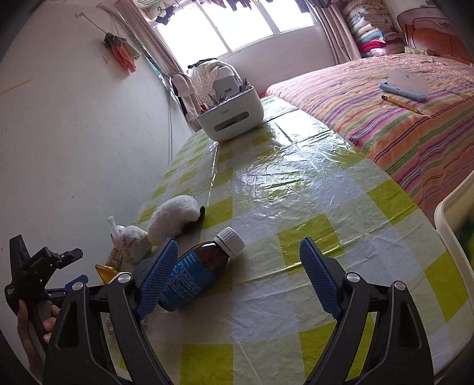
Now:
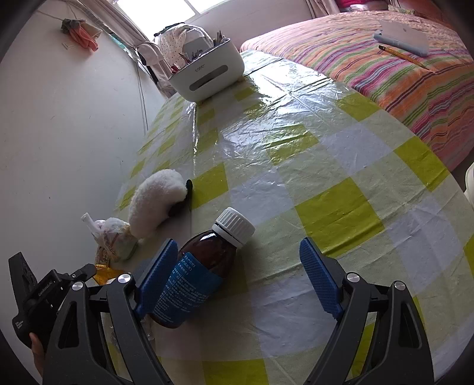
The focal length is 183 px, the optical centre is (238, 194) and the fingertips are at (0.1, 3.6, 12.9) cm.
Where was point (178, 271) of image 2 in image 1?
[182, 264]
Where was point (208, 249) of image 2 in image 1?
[207, 253]
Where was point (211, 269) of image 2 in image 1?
[207, 267]
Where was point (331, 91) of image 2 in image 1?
[329, 143]
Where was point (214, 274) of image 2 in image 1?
[209, 271]
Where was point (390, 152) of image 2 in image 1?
[363, 194]
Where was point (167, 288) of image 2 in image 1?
[172, 275]
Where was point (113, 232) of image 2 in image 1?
[132, 237]
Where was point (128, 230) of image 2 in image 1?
[145, 237]
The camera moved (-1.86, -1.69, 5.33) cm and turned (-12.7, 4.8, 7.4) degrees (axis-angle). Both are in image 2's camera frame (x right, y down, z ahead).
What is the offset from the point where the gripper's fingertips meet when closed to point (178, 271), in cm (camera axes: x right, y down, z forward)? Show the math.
Same point in image 1: (182, 264)
Lens distortion: large, but it mostly cancels out here
Corrected for the turn = (182, 264) rotated by (12.7, -4.8, -7.4) degrees = (176, 229)
Shift in y = 229 - 271 = -42 px
Pixels from centre = 229 - 194 = 35 px
Depth = (focal length × move down - pixels from centre × move ahead) / shift = (183 × (-1.69) - 35 × 5.33) / (-42) = (-309.27 - 186.55) / (-42) = -495.82 / (-42) = 11.8 cm
Right of the camera ≈ -4.3 cm
Down from the camera ≈ 5.5 cm
From the fingertips = (right, down, depth) - fingertips = (-4.3, 5.5, 11.8) - (0.1, 3.6, 12.9) = (-4.4, 1.9, -1.1) cm
Would the fingertips close on that exact spot? maybe
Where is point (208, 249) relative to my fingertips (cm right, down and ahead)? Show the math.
Same point in image 1: (207, 253)
Lens distortion: small
Corrected for the turn = (207, 253) rotated by (12.7, -4.8, -7.4) degrees = (198, 216)
Shift in y = 216 - 249 = -33 px
Pixels from centre = 216 - 194 = 22 px
Depth = (focal length × move down - pixels from centre × move ahead) / shift = (183 × (-1.69) - 22 × 5.33) / (-33) = (-309.27 - 117.26) / (-33) = -426.53 / (-33) = 12.9 cm
Right of the camera = (x - centre x) × depth / focal length = (208 - 238) × 12.9 / 183 = -2.1 cm
Down from the camera = (y - centre y) × depth / focal length = (249 - 194) × 12.9 / 183 = 3.9 cm
From the fingertips = (right, down, depth) - fingertips = (-2.1, 3.9, 12.9) - (0.1, 3.6, 12.9) = (-2.2, 0.3, 0.0) cm
Would the fingertips close on that exact spot? maybe
